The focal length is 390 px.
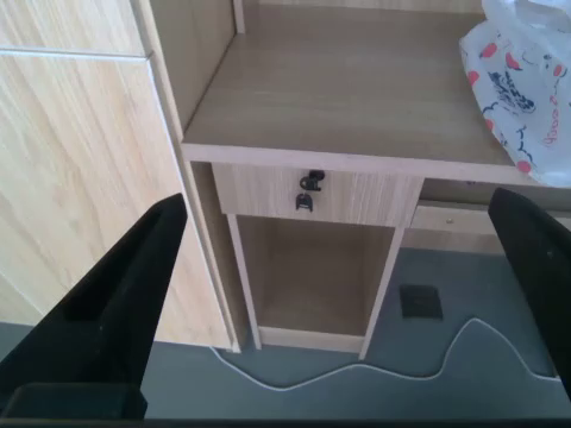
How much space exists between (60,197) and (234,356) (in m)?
0.618

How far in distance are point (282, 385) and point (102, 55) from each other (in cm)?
84.8

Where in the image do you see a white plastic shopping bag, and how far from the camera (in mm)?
(568,101), 401 mm

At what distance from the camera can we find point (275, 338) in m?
1.012

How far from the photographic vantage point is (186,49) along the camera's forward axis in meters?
0.515

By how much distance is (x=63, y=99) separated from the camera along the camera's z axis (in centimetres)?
48.6

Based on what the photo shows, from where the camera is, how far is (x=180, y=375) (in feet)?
3.295

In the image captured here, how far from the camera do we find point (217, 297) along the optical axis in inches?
31.42

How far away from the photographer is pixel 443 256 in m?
1.230

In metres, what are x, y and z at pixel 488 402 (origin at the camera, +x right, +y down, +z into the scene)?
(0.514, 0.478, 0.968)

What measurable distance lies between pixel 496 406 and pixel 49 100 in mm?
1136

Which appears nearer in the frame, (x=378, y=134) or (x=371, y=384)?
(x=378, y=134)

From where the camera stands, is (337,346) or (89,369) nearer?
(89,369)

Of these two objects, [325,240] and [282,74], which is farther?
[325,240]

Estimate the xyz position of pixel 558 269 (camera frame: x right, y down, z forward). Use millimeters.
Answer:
(67, 14, 94)

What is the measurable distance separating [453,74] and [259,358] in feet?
2.644

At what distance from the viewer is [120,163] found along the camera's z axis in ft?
1.815

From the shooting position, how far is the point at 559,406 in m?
0.963
